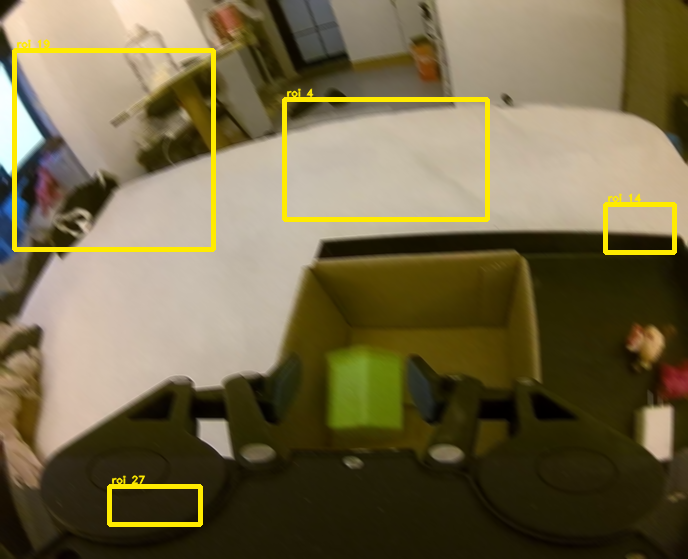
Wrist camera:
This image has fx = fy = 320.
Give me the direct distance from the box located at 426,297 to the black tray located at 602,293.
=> About 18.1 cm.
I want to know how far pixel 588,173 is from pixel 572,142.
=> About 8.5 cm.
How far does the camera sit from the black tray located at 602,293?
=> About 23.4 cm.
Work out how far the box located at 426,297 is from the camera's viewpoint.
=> About 22.8 cm.
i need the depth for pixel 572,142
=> About 37.7 cm.
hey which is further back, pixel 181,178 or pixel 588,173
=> Pixel 181,178.
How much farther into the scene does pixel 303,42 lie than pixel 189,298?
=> About 196.2 cm.
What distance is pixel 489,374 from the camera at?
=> About 22.4 cm.
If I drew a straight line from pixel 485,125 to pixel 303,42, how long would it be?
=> About 285.3 cm.
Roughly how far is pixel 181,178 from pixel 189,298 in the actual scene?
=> About 44.8 cm.
